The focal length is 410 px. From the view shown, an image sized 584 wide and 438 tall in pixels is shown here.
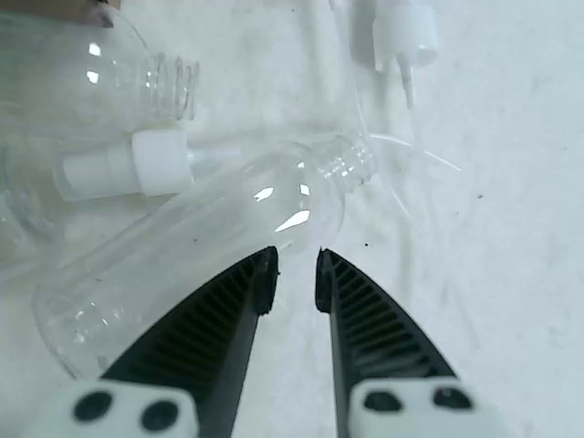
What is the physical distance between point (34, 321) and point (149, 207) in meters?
0.059

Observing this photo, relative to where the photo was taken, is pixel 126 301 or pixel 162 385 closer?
pixel 162 385

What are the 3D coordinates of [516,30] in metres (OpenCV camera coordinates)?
(0.099, -0.087, 0.190)

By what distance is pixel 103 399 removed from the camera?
0.073 m

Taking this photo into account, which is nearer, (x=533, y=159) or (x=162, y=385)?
(x=162, y=385)

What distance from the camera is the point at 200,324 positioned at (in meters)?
0.101

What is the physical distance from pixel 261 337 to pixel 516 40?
0.579 ft

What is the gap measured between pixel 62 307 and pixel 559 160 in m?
0.224

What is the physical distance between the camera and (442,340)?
0.185 meters

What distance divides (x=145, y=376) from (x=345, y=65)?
0.143 meters

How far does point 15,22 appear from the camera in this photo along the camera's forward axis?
0.150 m

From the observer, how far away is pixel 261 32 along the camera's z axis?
168 millimetres

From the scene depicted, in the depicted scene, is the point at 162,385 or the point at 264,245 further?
the point at 264,245

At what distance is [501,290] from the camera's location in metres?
0.191

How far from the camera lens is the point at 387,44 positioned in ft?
0.539

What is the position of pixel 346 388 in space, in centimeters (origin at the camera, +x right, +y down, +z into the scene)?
(0.9, 3.4, 8.3)

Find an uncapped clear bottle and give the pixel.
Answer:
[200,228]

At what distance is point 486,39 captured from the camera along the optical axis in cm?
18.7
